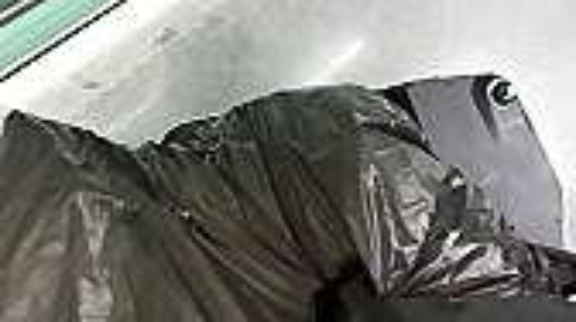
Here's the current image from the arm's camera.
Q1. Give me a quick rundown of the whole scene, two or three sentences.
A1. Dark, crinkled plastic that looks like a bin bag fills most of the lower part of the view. A flat grey panel with a round detail near its top corner sticks out on the right. Behind them is a pale, scuffed surface, with a green and white strip in the top left corner.

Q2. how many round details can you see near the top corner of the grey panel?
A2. Just one

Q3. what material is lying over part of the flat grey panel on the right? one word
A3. Plastic

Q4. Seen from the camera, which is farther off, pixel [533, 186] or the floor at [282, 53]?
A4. the floor at [282, 53]

